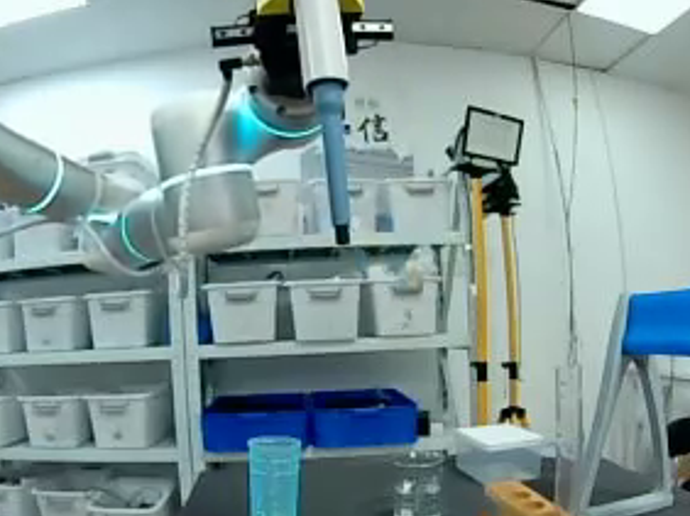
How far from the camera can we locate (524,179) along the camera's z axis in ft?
9.258

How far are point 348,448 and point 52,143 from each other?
2.272 meters

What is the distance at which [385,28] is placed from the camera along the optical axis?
38.1 cm

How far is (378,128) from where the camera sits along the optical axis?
2755mm

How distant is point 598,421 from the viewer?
524 millimetres

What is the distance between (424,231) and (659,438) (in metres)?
1.643

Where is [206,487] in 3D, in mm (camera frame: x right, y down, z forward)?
(-214, 358, 731)

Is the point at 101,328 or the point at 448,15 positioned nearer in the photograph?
the point at 101,328

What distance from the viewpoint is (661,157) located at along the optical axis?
3041 mm

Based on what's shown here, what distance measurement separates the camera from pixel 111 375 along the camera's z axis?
2.346 metres

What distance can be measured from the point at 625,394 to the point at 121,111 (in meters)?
3.319

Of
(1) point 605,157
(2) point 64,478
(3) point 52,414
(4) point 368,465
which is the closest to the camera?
(4) point 368,465

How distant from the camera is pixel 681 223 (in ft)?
9.776

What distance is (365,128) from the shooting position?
2746 millimetres

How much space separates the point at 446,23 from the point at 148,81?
1687 millimetres

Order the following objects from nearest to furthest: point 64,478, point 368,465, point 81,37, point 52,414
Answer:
point 368,465 → point 52,414 → point 64,478 → point 81,37

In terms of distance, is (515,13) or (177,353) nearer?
(177,353)

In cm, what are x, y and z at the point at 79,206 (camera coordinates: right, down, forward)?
(-40.9, -9.4, 73.2)

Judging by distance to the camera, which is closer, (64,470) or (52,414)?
(52,414)

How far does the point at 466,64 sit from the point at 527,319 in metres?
1.513

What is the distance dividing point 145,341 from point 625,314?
6.076 ft

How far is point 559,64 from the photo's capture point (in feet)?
9.873

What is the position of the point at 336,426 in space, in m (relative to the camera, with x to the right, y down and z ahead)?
(-0.026, 0.635, 1.884)
